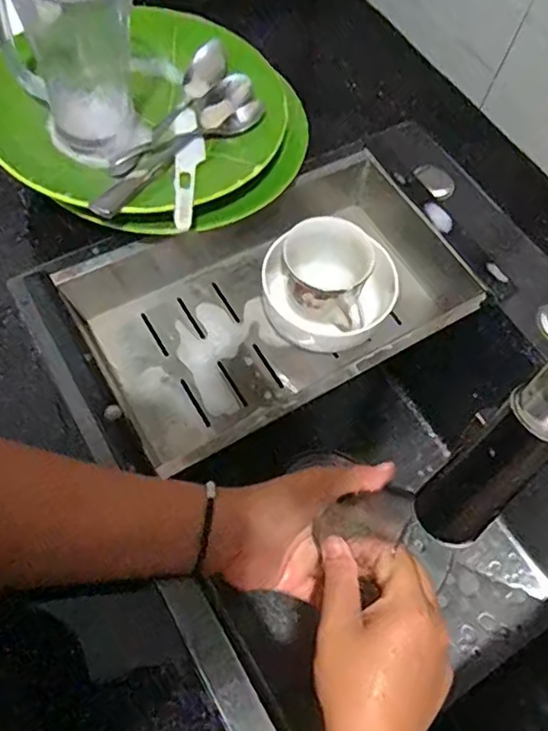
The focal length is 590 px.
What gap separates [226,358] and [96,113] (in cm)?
22.4

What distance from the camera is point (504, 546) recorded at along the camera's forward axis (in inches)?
24.35

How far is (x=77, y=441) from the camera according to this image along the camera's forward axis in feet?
1.424

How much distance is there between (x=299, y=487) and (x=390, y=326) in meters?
0.230

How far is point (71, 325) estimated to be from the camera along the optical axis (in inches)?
18.38

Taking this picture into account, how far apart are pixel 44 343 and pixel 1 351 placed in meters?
0.034

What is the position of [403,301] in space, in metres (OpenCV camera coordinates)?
(0.119, -0.059, 0.540)

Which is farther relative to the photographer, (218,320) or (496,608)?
(496,608)

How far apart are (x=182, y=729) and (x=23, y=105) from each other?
46.0 centimetres

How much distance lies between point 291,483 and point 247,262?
0.266 meters

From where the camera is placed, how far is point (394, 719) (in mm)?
304

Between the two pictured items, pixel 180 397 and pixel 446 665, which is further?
pixel 180 397

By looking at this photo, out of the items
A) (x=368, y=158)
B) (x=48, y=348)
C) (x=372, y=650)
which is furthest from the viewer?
(x=368, y=158)

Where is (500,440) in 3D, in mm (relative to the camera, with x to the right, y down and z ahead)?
(95, 31, 245)

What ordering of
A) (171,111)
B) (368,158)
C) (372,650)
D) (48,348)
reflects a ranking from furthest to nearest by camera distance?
(368,158), (171,111), (48,348), (372,650)

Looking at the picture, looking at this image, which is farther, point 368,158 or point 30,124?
point 368,158

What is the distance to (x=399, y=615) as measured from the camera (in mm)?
321

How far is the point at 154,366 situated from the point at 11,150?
19.9 cm

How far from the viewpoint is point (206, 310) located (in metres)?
0.539

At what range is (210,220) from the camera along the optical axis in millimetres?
475

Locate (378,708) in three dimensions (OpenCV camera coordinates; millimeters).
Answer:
(55, 178, 304)

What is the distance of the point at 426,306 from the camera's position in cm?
54.1

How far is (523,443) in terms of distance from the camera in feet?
0.781
